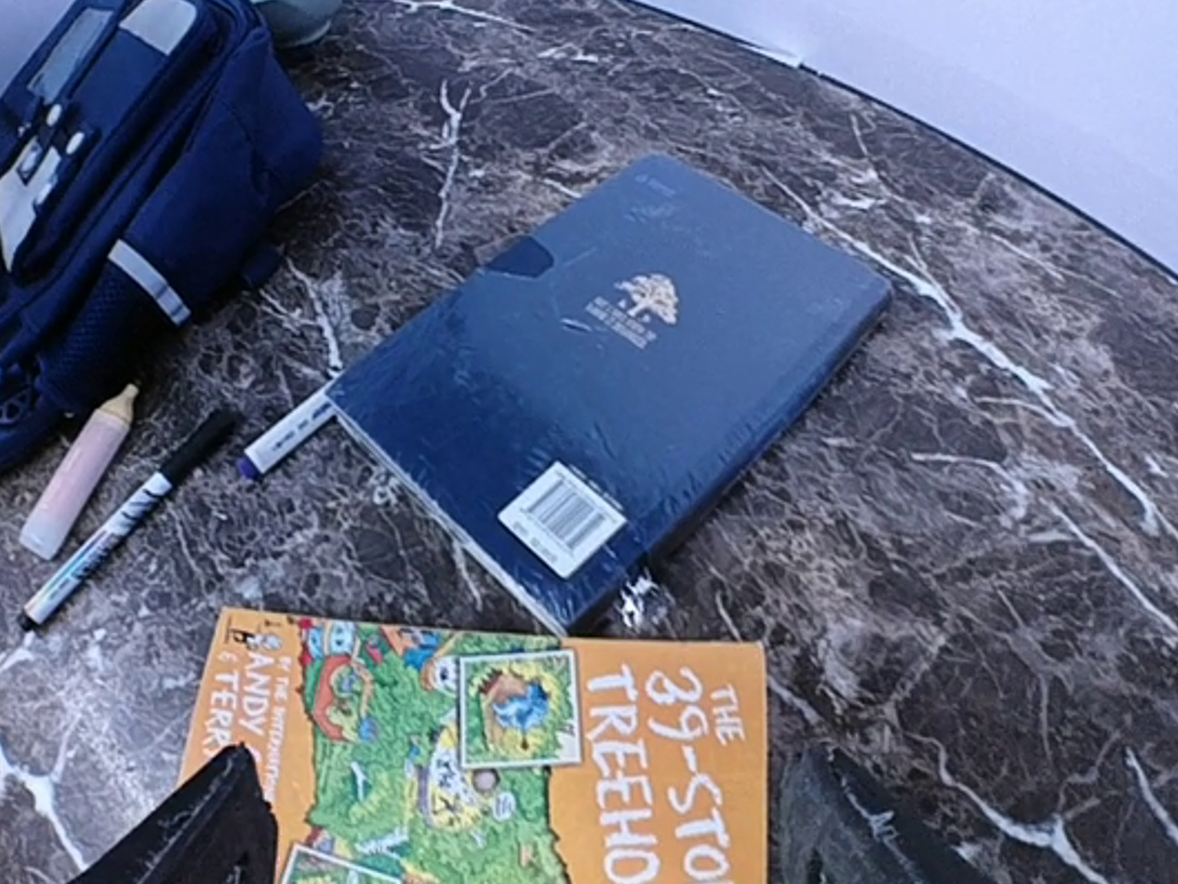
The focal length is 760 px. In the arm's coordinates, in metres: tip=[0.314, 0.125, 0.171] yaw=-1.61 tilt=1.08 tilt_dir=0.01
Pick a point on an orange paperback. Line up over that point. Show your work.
Orange paperback: at (570, 789)
Going straight down, the gripper lands at: (572, 850)
Offset right in the image ≈ -0.001 m
Offset up in the image ≈ 0.020 m
Image right, in the arm's axes = (cos(yaw), sin(yaw)) = (cos(-1.61), sin(-1.61)) = (-0.039, -0.999)
Image up, in the arm's axes = (-sin(yaw), cos(yaw)) = (0.999, -0.039)
Move = offset right · image right + offset up · image up = -0.001 · (-0.039, -0.999) + 0.020 · (0.999, -0.039) = (0.020, 0.000) m
New position = tip + move = (0.314, 0.125) + (0.020, 0.000) = (0.334, 0.125) m
Distance to move = √(0.020² + 0.000²) = 0.02000 m
Lined up before the move (within 0.02 m)? 0.02000 ≥ 0.02, so no
